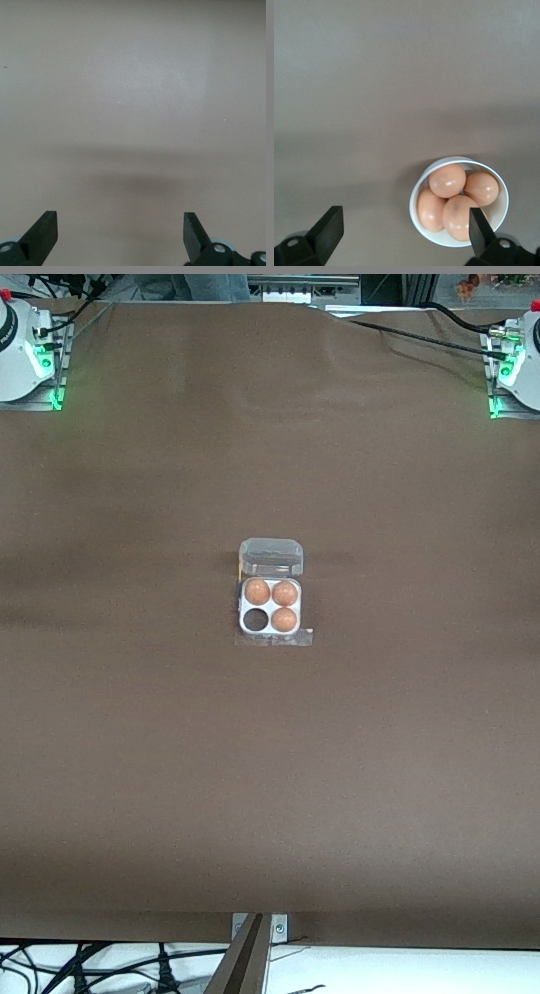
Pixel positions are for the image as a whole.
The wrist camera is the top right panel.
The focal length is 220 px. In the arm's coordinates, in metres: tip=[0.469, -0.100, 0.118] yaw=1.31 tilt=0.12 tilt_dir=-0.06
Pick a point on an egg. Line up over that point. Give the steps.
Egg: at (447, 179)
Going straight down, the gripper lands at: (410, 157)
Gap right in the picture: about 0.042 m
Gap up in the picture: about -0.010 m
Picture right, in the arm's axes = (cos(yaw), sin(yaw)) = (cos(1.31), sin(1.31)) = (0.258, 0.966)
Picture up, in the arm's axes = (-sin(yaw), cos(yaw)) = (-0.966, 0.258)
Move = gap right * picture right + gap up * picture up = 0.042 * (0.258, 0.966) + (-0.010) * (-0.966, 0.258) = (0.020, 0.038) m
New position = tip + move = (0.469, -0.100) + (0.020, 0.038) = (0.489, -0.062) m
Distance to move = sqrt(0.020^2 + 0.038^2) = 0.043 m
Lined up already (within 0.02 m)? 0.043 >= 0.02, so no
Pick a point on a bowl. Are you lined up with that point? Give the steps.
Bowl: at (415, 194)
Going straight down, the gripper lands at: (410, 157)
Gap right in the picture: about 0.005 m
Gap up in the picture: about -0.039 m
Picture right, in the arm's axes = (cos(yaw), sin(yaw)) = (cos(1.31), sin(1.31)) = (0.258, 0.966)
Picture up, in the arm's axes = (-sin(yaw), cos(yaw)) = (-0.966, 0.258)
Move = gap right * picture right + gap up * picture up = 0.005 * (0.258, 0.966) + (-0.039) * (-0.966, 0.258) = (0.039, -0.005) m
New position = tip + move = (0.469, -0.100) + (0.039, -0.005) = (0.508, -0.105) m
Distance to move = sqrt(0.039^2 + (-0.005)^2) = 0.039 m
Lined up (within 0.02 m)? 0.039 >= 0.02, so no
